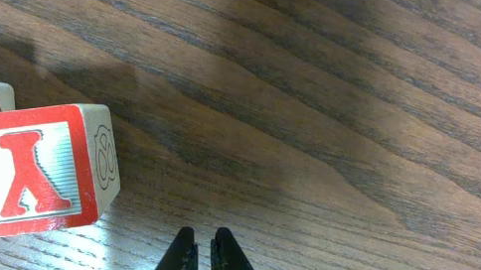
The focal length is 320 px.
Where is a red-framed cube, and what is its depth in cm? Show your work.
Pixel: (39, 160)
Edge pixels: (31, 109), (48, 229)
Apparent size = √((48 - 31)² + (229 - 109)²) = 121 px
Physical size ≈ 2.9 cm
Distance = focal length · physical size / apparent size = 320 · 2.9 / 121 = 7.7 cm
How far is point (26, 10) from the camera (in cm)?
10.3
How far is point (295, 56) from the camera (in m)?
0.109
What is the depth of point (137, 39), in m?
0.106
